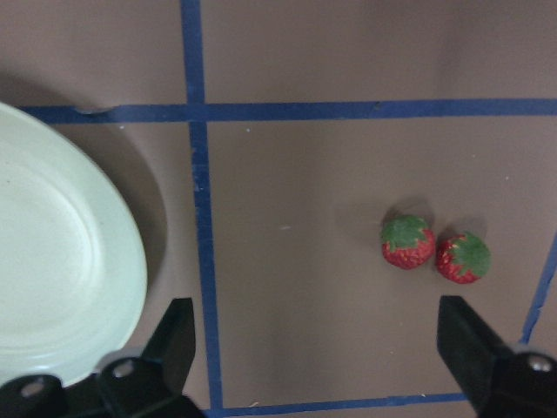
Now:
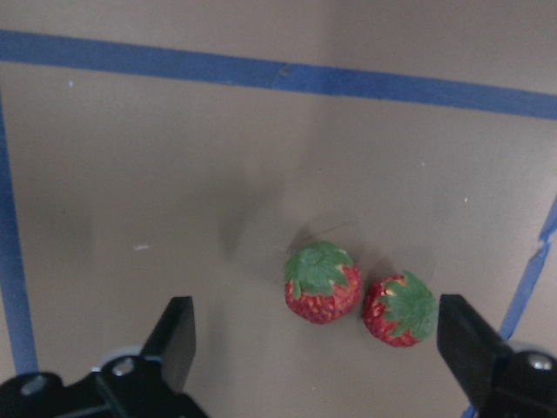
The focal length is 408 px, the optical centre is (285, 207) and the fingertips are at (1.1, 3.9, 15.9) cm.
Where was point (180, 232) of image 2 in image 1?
[310, 215]
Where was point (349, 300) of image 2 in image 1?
[428, 251]
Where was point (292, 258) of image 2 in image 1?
[386, 227]
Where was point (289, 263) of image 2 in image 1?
[384, 230]
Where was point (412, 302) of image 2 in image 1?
[471, 251]
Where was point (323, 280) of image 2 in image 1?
[410, 239]
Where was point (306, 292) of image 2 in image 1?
[399, 247]
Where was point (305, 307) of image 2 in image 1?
[399, 258]
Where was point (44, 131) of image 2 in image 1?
[231, 160]
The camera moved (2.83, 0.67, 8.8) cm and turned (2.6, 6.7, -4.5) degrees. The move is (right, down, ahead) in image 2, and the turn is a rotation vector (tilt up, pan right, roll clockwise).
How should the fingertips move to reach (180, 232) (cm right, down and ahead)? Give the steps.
In image 1: (310, 215)
Lens distortion: small
Corrected for the turn = (310, 215) rotated by (-2.6, -6.7, 4.5) degrees = (261, 234)
Disparity in x = 261 − 180 = 81 px
Pixels from centre = 261 − 285 = -24 px
Depth = (focal length × move right − pixels from centre × move ahead) / disparity = (408 × 2.83 − (-24) × 8.8) / 81 = (1154.64 − (-211.2)) / 81 = 1365.84 / 81 = 16.9 cm
Right of the camera = (x − centre x) × depth / focal length = (180 − 285) × 16.9 / 408 = -4.3 cm
Down from the camera = (y − centre y) × depth / focal length = (232 − 207) × 16.9 / 408 = 1.0 cm
Offset = (right, down, depth) − fingertips = (-4.3, 1.0, 16.9) − (1.1, 3.9, 15.9) = (-5.4, -2.9, 1.0) cm
Between the fingers? no
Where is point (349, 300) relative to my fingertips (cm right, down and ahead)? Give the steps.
In image 1: (428, 251)
Lens distortion: small
Corrected for the turn = (428, 251) rotated by (-2.6, -6.7, 4.5) degrees = (373, 277)
Disparity in x = 373 − 349 = 24 px
Pixels from centre = 373 − 285 = 88 px
Depth = (focal length × move right − pixels from centre × move ahead) / disparity = (408 × 2.83 − 88 × 8.8) / 24 = (1154.64 − 774.4) / 24 = 380.24 / 24 = 15.8 cm
Right of the camera = (x − centre x) × depth / focal length = (349 − 285) × 15.8 / 408 = 2.5 cm
Down from the camera = (y − centre y) × depth / focal length = (300 − 207) × 15.8 / 408 = 3.6 cm
Offset = (right, down, depth) − fingertips = (2.5, 3.6, 15.8) − (1.1, 3.9, 15.9) = (1.4, -0.3, -0.1) cm
Between the fingers? yes
